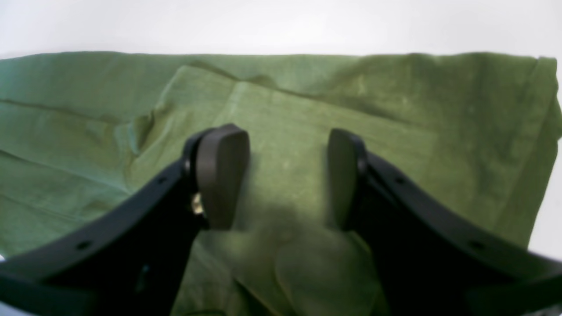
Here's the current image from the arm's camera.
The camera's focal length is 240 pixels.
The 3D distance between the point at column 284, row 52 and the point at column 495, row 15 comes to 13.1 centimetres.
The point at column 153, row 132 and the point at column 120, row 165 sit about 2.8 centimetres from each other.
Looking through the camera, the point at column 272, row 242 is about 12.0 centimetres away.
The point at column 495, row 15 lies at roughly 14.3 centimetres from the camera.
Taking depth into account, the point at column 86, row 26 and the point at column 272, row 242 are 25.9 centimetres apart.
